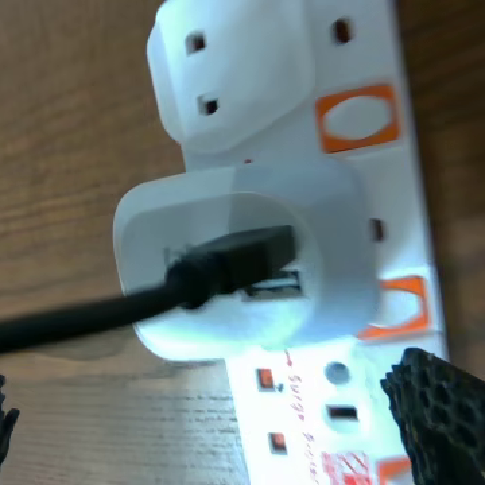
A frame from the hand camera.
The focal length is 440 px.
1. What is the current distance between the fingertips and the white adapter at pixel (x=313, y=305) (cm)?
3.6 centimetres from the fingertips.
